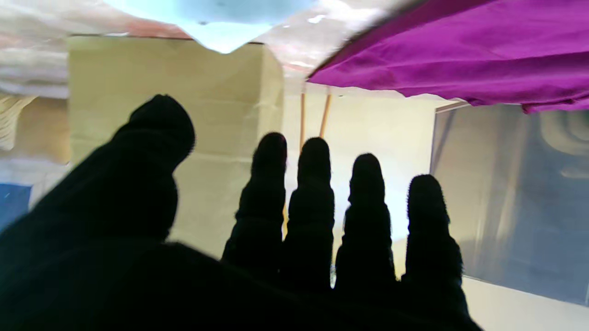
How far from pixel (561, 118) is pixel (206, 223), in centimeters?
67.4
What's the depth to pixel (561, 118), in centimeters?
48.7
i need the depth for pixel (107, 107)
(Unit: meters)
0.259
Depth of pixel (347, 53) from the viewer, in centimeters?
23.6
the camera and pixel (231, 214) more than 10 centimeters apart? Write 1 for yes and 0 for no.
1
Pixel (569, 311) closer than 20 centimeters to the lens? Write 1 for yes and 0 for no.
0
